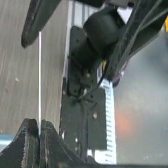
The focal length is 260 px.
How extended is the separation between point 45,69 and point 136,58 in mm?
287

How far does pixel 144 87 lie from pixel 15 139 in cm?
61.2

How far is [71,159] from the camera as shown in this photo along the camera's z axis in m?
0.09

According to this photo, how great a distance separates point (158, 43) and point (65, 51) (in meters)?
0.34

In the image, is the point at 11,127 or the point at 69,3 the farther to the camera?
the point at 69,3

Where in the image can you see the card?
[40,74]

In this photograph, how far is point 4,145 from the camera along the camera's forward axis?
0.41 meters

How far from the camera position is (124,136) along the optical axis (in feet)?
1.88

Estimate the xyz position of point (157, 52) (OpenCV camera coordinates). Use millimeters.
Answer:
(207, -90, 796)

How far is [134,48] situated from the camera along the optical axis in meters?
0.21

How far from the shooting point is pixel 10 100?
0.47m

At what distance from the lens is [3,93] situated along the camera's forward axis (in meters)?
0.47

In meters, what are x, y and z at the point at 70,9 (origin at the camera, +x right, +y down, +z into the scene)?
(-0.038, -0.191, 0.685)

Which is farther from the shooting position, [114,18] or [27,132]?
[114,18]

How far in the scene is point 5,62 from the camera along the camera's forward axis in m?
0.50

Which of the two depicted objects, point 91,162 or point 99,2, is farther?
point 91,162

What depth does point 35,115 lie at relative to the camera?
1.577 feet

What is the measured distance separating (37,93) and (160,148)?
0.31m
